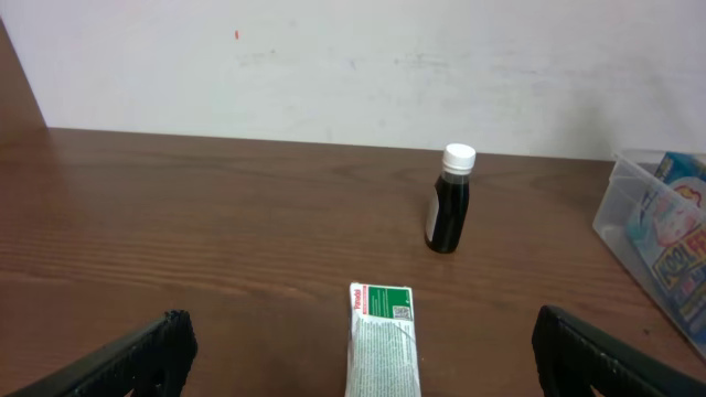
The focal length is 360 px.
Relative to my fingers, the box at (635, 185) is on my right.
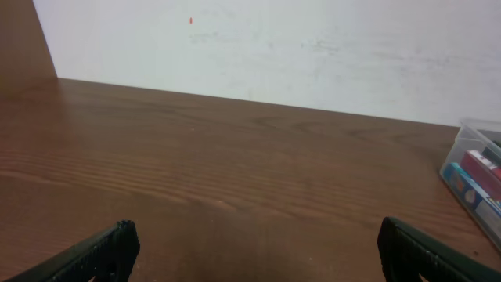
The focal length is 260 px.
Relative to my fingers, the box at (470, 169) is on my right.
